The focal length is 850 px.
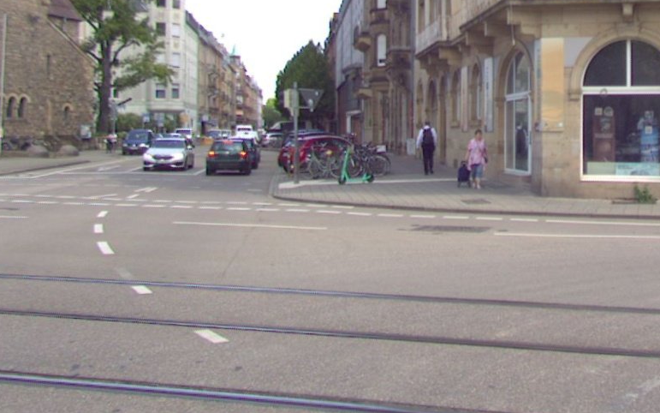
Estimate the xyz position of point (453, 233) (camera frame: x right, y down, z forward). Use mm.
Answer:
(2407, 509, 16443)

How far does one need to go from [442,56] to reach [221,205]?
971 cm

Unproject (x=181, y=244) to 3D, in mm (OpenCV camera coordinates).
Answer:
(-2321, 570, 14716)

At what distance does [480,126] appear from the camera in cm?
2684

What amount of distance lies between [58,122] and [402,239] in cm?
5901

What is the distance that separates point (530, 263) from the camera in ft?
37.6

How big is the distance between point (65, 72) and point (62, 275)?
62428 mm

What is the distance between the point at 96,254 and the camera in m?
13.3

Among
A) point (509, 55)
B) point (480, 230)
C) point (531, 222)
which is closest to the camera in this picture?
point (480, 230)

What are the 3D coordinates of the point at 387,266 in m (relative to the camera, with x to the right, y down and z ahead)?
(0.79, 0.76, 11.39)

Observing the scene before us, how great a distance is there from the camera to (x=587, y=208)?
64.6 feet

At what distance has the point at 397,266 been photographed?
37.1 feet

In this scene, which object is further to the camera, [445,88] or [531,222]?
[445,88]

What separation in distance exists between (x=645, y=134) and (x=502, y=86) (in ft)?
19.2

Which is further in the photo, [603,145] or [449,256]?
[603,145]

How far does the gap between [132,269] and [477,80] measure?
1894 centimetres

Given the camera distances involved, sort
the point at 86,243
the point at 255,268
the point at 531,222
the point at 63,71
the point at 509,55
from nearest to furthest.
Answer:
the point at 255,268 → the point at 86,243 → the point at 531,222 → the point at 509,55 → the point at 63,71

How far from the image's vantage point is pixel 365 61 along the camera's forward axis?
6637cm

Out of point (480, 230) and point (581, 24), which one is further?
point (581, 24)

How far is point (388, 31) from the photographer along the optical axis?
176 ft

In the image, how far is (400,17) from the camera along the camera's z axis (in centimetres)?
4322

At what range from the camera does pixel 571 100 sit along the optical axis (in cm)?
1961

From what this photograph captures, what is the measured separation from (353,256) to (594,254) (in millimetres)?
3551
